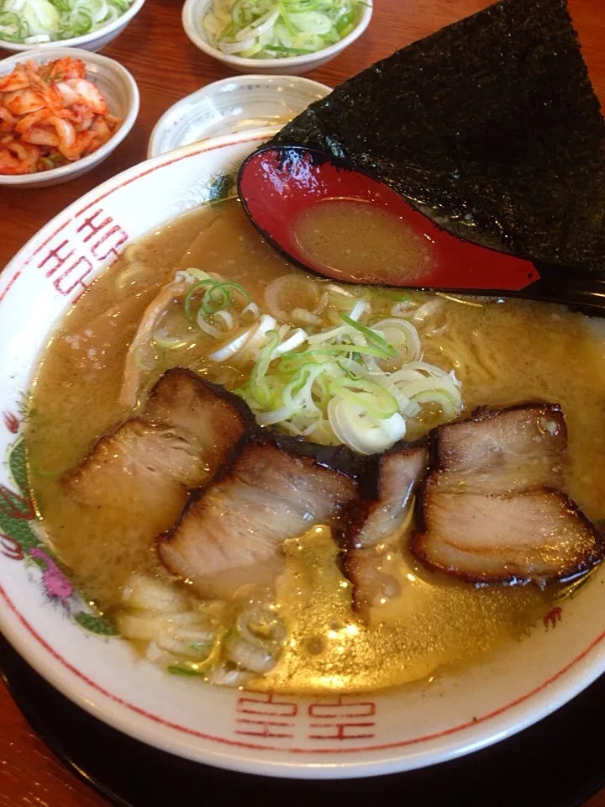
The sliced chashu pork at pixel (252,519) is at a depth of 24.9cm.
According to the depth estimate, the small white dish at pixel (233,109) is 39.1cm from the camera.
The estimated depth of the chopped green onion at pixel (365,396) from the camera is 26.5cm.
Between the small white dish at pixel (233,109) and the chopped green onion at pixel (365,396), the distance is 19.8cm.
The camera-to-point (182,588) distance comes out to 24.4cm.
